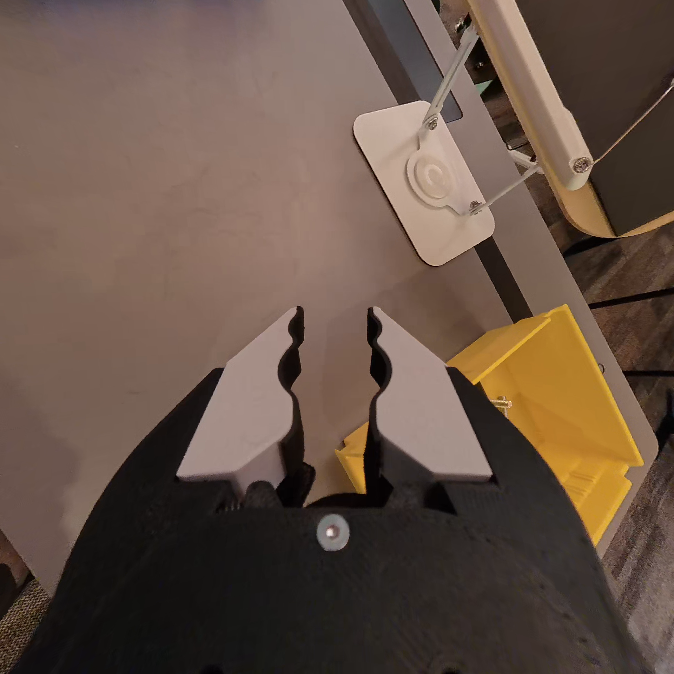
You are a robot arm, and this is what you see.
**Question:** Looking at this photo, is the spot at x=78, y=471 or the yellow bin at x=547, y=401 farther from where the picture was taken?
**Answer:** The yellow bin at x=547, y=401.

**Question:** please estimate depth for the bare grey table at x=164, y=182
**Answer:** Approx. 281 mm.

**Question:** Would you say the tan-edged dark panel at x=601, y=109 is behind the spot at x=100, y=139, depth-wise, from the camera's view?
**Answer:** No.

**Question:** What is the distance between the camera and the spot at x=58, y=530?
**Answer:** Approx. 217 mm.

